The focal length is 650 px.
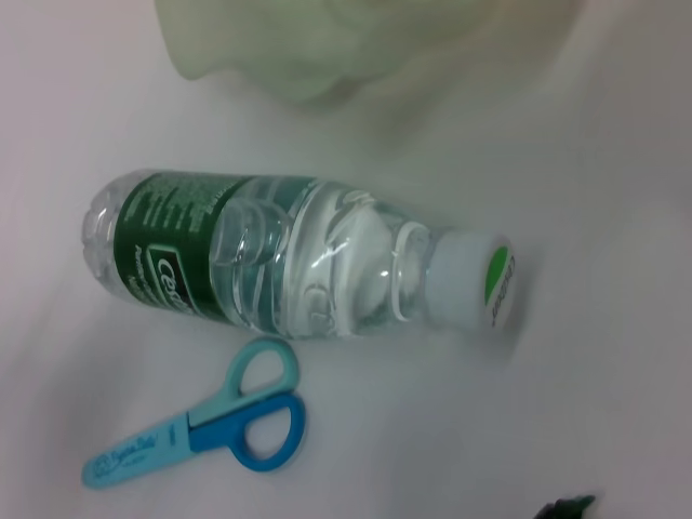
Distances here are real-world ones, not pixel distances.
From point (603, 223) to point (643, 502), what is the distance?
0.087 m

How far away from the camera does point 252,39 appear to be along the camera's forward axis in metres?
0.296

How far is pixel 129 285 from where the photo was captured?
0.861 feet

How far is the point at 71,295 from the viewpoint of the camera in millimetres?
355

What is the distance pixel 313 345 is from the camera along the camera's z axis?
0.867 ft

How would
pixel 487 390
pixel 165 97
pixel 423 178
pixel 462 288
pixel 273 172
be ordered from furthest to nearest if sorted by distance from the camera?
pixel 165 97 > pixel 273 172 > pixel 423 178 > pixel 487 390 > pixel 462 288

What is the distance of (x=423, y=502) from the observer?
0.724 feet

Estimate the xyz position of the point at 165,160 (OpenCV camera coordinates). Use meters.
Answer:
(-0.100, -0.054, 0.351)

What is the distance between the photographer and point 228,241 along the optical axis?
22.5 centimetres

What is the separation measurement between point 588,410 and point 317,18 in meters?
0.217

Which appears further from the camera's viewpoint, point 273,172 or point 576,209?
point 273,172

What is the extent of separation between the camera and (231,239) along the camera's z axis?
0.737 feet

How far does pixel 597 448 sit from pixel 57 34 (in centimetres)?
43.5

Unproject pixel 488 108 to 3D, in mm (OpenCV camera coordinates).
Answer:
(53, -60, 258)

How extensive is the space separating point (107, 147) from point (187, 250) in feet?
0.595

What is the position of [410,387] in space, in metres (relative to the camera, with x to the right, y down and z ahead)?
(0.021, 0.046, 0.236)

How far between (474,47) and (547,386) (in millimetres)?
142

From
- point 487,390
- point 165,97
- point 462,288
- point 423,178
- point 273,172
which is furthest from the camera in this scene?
point 165,97

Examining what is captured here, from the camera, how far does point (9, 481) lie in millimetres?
333

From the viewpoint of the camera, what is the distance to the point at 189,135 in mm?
348

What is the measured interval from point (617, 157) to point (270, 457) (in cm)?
16.7

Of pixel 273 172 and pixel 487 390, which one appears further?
pixel 273 172

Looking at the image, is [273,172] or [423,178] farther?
[273,172]
